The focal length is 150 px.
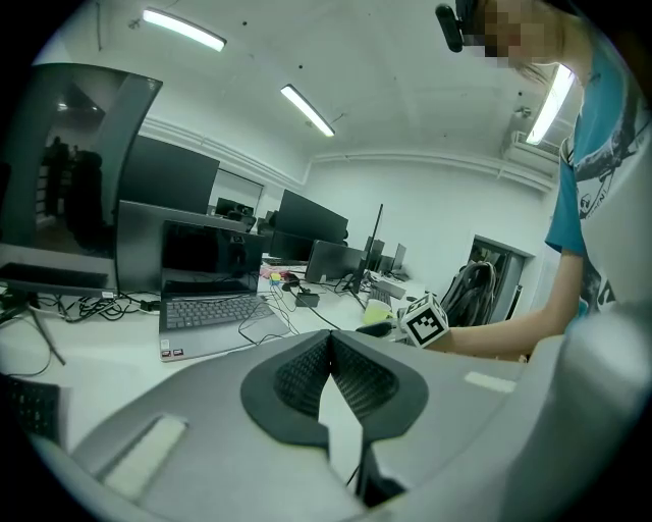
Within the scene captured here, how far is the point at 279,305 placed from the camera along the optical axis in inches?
20.70

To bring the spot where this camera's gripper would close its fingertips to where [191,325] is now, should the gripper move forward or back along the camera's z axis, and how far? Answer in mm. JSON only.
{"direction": "forward", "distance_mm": 158}

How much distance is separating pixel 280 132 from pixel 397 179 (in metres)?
2.607

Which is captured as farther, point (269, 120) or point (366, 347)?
point (269, 120)

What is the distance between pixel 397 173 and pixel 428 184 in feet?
1.954

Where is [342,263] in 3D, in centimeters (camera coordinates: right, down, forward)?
(9.8, 4.0, 102.3)

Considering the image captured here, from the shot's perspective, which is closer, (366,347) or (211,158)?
(366,347)

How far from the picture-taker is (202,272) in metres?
0.375

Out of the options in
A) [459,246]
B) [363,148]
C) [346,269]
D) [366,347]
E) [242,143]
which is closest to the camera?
[366,347]

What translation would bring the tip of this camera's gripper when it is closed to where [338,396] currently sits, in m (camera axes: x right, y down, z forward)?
(0.013, 0.224, 0.136)

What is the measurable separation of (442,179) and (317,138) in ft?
9.236

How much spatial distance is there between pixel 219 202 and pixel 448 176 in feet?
13.001

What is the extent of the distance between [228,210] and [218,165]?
2298 millimetres

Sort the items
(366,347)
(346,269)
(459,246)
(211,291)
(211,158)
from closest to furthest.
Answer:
(366,347)
(211,291)
(211,158)
(346,269)
(459,246)

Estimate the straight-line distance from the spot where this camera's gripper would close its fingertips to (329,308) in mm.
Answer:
545

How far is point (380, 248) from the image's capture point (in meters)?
2.134

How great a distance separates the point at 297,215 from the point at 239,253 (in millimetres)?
453

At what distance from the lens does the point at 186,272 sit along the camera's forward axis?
34.1cm

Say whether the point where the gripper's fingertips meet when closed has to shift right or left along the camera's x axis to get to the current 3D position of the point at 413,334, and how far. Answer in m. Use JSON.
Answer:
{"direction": "right", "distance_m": 0.144}

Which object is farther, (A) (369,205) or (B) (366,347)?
(A) (369,205)

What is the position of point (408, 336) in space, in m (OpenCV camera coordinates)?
(0.147, 0.146, 0.247)

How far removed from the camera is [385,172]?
2.656 m

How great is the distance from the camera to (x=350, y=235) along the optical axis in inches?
116.46

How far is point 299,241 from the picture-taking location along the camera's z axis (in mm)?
863

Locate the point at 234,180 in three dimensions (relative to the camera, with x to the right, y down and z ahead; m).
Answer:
(-1.964, -1.618, 2.758)

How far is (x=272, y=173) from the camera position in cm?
298.9

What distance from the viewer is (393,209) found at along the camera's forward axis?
8.402 feet
